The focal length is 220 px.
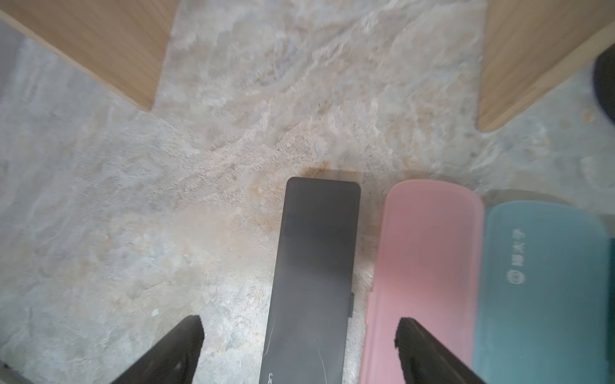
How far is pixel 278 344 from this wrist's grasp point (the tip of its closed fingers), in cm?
11.7

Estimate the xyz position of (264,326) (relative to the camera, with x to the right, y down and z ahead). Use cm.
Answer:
(-3.5, 11.5, 21.7)

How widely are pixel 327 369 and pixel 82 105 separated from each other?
1.518 ft

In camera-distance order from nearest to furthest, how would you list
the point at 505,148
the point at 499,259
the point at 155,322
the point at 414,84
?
the point at 499,259
the point at 505,148
the point at 414,84
the point at 155,322

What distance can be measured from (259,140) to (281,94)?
0.055m

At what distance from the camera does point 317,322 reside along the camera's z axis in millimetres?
186

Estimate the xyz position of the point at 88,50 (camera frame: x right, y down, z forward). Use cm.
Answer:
(-21.3, -14.6, 22.0)

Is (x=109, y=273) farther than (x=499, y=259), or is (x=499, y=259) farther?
(x=109, y=273)

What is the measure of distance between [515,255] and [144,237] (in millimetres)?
368

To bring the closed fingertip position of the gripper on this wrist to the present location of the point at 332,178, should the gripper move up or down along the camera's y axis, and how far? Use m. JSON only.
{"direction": "up", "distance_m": 0.074}

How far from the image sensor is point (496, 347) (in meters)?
0.160

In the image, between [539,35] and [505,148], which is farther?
[505,148]

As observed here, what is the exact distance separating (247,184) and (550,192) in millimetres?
274

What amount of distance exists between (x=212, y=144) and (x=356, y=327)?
0.795 ft

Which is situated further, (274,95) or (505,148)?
(274,95)

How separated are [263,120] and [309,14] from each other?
130 mm

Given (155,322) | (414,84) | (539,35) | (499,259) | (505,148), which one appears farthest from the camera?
(155,322)

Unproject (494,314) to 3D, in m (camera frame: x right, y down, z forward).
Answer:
(0.148, 0.078, 0.162)

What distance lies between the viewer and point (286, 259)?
7.86 inches

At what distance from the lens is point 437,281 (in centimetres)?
17.6

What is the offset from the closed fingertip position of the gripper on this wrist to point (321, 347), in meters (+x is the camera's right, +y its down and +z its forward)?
(0.019, 0.064, 0.089)

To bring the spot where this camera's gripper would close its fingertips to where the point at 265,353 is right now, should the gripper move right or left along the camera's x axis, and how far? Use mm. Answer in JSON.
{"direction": "left", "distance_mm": 30}

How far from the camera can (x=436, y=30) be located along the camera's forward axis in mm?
218

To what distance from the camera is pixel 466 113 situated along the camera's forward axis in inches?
7.91

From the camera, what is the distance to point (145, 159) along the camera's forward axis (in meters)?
0.281

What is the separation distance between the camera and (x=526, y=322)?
0.157 meters

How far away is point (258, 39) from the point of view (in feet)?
0.875
